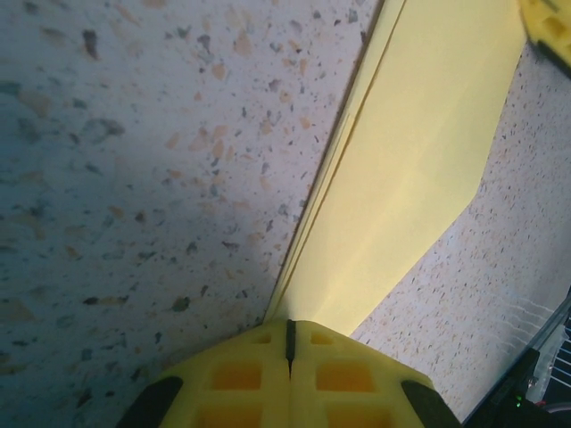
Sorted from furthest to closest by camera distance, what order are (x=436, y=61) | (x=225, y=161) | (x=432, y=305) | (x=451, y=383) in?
(x=451, y=383)
(x=432, y=305)
(x=436, y=61)
(x=225, y=161)

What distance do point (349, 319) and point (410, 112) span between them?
2.68 inches

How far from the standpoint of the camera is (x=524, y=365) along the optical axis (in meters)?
0.36

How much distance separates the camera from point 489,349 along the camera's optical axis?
0.26m

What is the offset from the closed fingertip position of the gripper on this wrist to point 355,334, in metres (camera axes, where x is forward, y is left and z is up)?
(0.028, -0.023, -0.008)

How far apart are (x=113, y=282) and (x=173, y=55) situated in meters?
0.04

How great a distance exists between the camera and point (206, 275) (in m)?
0.07

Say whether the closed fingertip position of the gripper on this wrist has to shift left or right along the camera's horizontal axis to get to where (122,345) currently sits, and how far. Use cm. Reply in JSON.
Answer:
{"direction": "left", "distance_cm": 3.2}

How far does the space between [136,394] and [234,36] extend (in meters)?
0.07

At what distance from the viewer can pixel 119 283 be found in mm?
61

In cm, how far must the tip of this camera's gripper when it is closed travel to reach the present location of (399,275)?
5.5

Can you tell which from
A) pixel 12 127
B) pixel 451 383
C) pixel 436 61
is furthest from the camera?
pixel 451 383

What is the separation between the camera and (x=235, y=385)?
0.237 feet

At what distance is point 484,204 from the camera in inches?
6.58

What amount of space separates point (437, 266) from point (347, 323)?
2.35 inches

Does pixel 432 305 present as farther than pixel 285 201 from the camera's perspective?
Yes

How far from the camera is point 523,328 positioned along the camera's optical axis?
0.33 metres

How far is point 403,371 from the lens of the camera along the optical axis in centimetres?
6.6

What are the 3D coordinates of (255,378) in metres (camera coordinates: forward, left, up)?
(0.072, 0.006, -0.034)

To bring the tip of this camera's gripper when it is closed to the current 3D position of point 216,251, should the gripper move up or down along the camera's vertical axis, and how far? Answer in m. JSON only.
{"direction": "up", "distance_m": 0.026}

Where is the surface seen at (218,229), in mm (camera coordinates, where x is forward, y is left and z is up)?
(71, 14, -3)

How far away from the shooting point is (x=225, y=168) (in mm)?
68

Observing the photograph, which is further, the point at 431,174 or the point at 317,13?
the point at 431,174

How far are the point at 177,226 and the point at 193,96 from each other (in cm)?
2.4

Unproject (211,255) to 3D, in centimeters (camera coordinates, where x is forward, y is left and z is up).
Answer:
(7.2, 1.5, -0.9)

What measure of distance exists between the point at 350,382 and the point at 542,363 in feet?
1.69

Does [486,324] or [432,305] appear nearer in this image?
[432,305]
